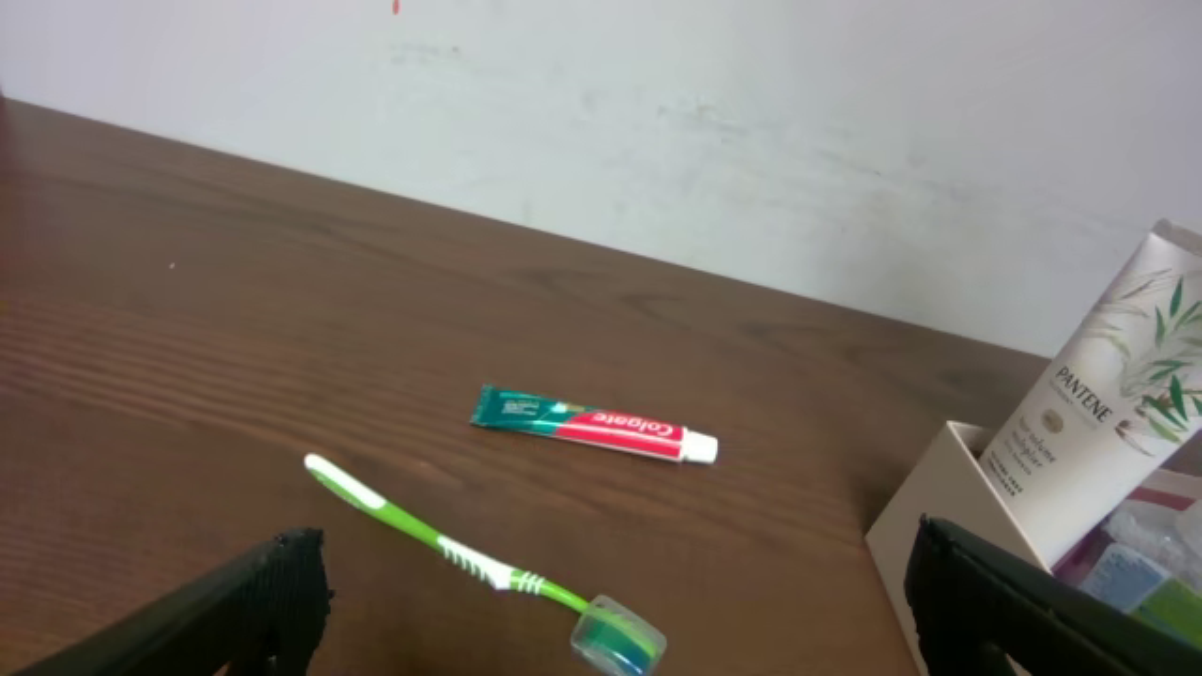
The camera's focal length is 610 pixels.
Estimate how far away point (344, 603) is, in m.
0.25
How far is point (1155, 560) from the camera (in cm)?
25.8
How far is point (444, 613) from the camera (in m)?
0.26
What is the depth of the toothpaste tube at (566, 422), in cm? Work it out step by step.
True span: about 14.7 cm
Edges: (477, 404), (716, 453)
Apparent span = sqrt((716 - 477)^2 + (453 - 404)^2) = 244 px
Depth = focal length * true span / apparent span = 610 * 14.7 / 244 = 36.8 cm
